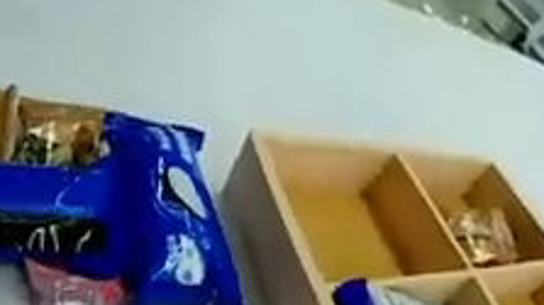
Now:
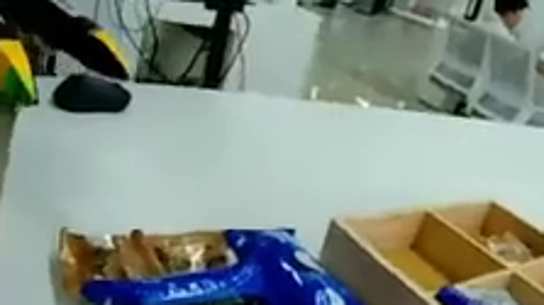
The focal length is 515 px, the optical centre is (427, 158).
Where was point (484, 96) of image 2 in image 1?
out of view
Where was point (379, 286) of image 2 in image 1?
[277, 247]
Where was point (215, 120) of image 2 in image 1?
out of view
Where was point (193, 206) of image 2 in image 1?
[115, 70]
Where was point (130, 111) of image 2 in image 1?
out of view
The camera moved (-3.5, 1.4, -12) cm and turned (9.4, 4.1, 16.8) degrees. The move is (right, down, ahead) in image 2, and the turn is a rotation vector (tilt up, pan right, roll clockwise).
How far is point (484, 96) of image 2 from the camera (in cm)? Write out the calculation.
Same point in image 1: out of view, so can't triangulate
Estimated depth ≈ 327.6 cm
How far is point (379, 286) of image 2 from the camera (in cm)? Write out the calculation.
Same point in image 1: (277, 247)
Lens distortion: too large to triangulate
Estimated depth ≈ 33.6 cm
